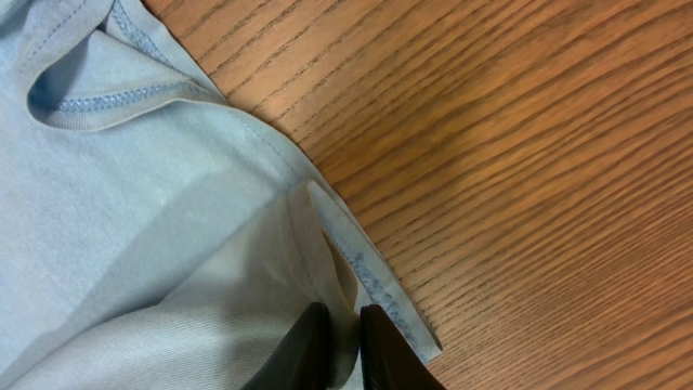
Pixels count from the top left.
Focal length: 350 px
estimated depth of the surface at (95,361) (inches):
7.0
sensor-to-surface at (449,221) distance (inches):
6.7
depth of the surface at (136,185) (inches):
6.5
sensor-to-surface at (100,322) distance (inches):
7.1
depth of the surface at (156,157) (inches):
6.4
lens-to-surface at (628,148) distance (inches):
6.5
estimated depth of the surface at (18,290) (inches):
6.9
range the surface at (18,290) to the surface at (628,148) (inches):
12.1
